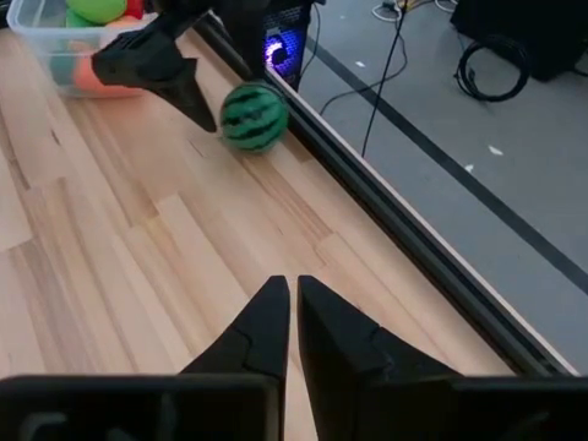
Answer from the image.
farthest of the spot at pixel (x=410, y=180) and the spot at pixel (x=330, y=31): The spot at pixel (x=330, y=31).
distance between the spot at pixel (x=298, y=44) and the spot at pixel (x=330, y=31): 1167 millimeters.
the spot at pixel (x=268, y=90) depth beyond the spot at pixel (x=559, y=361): 72 millimeters.
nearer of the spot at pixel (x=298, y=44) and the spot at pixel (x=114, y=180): The spot at pixel (x=114, y=180).
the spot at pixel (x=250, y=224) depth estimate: 336 millimeters.
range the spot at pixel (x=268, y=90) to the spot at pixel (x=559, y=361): 306 millimeters.
